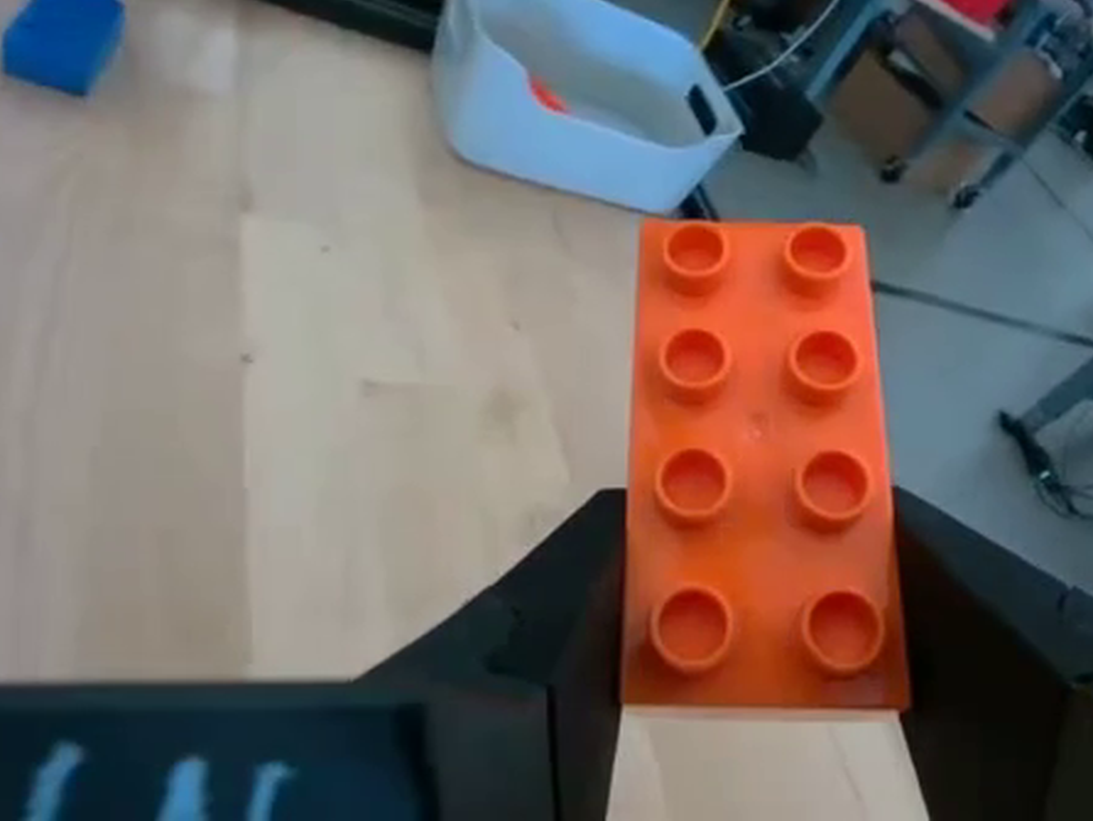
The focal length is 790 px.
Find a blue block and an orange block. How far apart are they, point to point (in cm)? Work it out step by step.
Blue block: at (62, 35), depth ≈ 36.3 cm
Orange block: at (765, 616), depth ≈ 8.7 cm
Gap across the image ≈ 34.7 cm
Depth gap = 36.3 - 8.7 = 27.6 cm
Straight-line distance = √(gap across the image² + depth gap²) = √(34.7² + 27.6²) = 44.3 cm
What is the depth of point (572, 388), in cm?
41.6
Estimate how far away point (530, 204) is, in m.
0.503
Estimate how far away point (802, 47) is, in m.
3.274
